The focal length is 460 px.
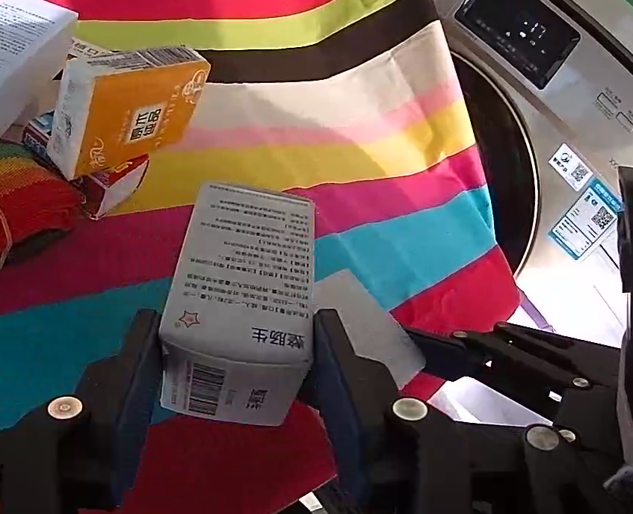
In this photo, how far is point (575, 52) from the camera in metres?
0.497

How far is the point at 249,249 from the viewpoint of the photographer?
0.428ft

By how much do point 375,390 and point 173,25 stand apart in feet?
1.272

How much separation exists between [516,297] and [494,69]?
1.093 ft

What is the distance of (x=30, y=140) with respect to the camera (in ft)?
0.606

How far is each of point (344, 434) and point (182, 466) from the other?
3.98 inches

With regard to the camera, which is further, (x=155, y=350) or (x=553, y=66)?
(x=553, y=66)

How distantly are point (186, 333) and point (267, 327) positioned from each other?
0.020 m

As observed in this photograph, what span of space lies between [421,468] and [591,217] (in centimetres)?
61.3

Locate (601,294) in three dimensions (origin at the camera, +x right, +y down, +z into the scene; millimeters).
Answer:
(464, 74, 642)

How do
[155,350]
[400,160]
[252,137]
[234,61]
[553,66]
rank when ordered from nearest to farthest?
[155,350], [252,137], [234,61], [400,160], [553,66]

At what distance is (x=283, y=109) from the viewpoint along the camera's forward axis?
38.7cm

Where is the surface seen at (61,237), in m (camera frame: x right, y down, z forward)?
(-0.116, -0.007, 0.188)

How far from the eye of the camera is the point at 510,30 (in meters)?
0.534

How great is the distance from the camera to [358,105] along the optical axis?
0.446 meters

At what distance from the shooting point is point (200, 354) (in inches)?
4.26

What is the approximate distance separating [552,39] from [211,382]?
61.2cm

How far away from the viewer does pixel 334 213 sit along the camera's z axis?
32.3 centimetres

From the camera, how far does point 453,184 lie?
1.463 feet

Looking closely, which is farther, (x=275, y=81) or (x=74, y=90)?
(x=275, y=81)

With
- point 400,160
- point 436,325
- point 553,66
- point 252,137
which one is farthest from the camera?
point 553,66

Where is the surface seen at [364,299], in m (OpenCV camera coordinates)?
(0.020, 0.018, 0.194)

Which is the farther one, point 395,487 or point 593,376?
point 593,376
